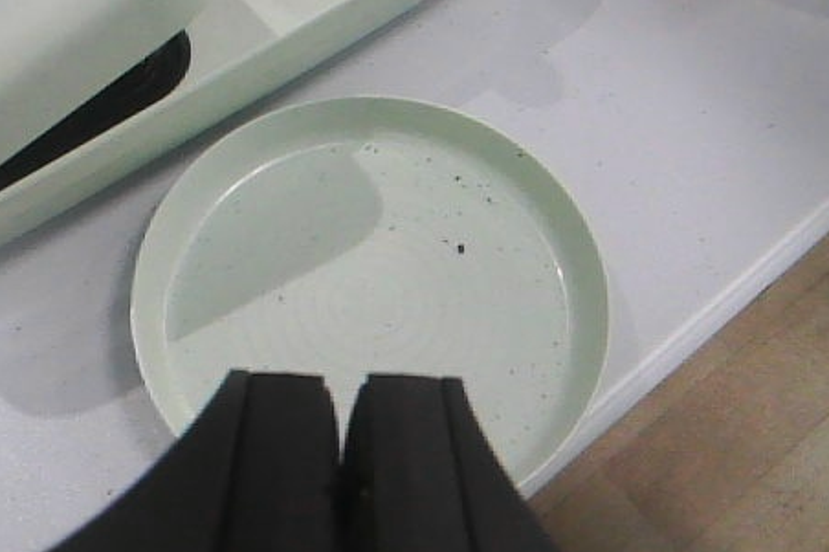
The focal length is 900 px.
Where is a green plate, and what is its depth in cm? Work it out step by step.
Location: (354, 237)
Edge pixels: (143, 244), (605, 311)
Span in pixels = √((605 - 143)² + (311 - 244)²) = 467 px
Physical span ≈ 18.4 cm
Distance = focal length × physical span / span in pixels = 900 × 18.4 / 467 = 35.5 cm
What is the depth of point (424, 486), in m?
0.089
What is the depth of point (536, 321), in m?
0.360
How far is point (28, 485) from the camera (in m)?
0.332
